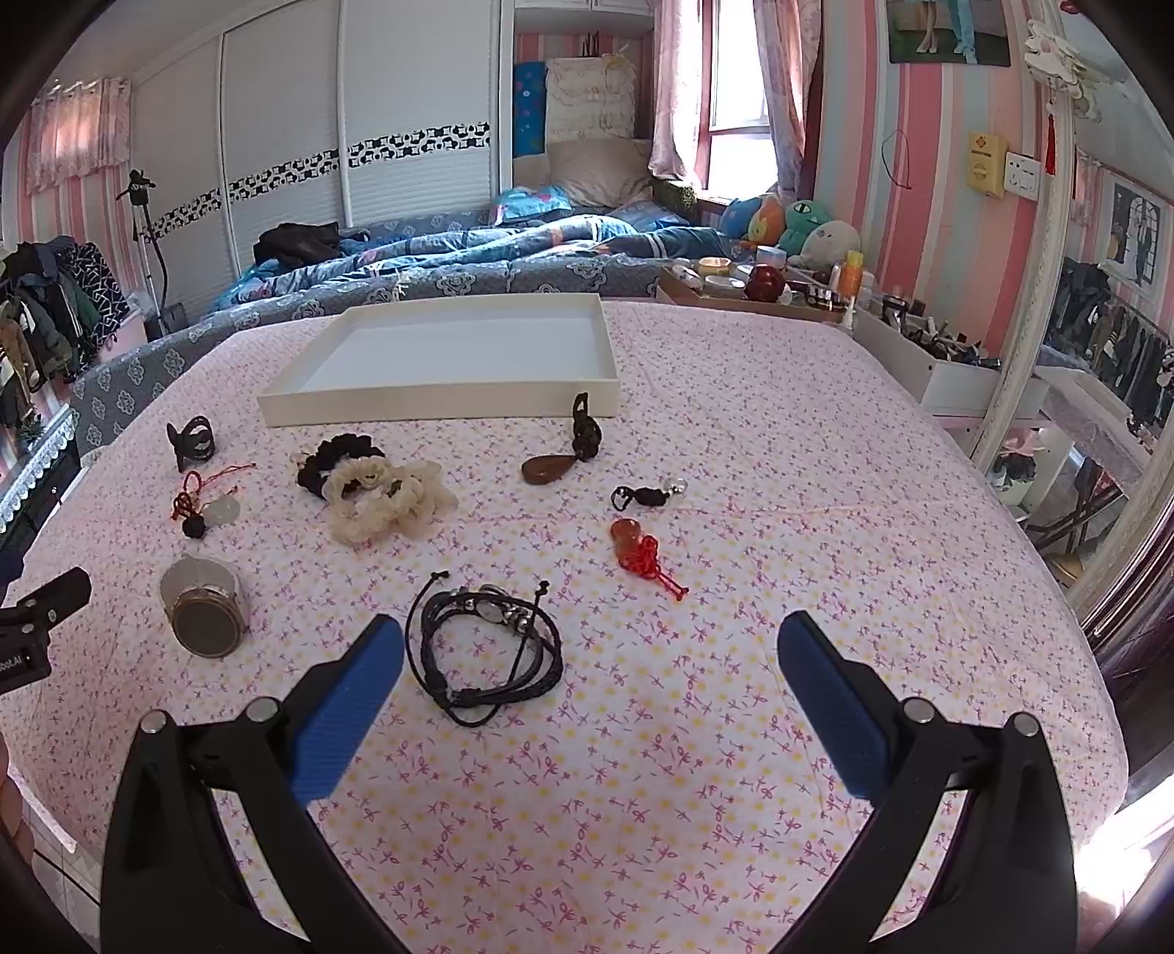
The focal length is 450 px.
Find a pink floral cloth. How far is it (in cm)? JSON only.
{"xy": [666, 803], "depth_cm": 14.8}
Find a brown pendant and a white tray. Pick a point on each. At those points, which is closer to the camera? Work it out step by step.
Brown pendant: at (544, 468), depth ≈ 30.4 cm
White tray: at (475, 356), depth ≈ 45.2 cm
Compare the depths: 30.4 < 45.2
Answer: brown pendant
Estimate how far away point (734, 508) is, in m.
0.286
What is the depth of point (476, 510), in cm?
28.0
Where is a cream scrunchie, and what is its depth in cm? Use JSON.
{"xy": [405, 508], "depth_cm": 24.6}
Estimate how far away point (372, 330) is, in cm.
52.1
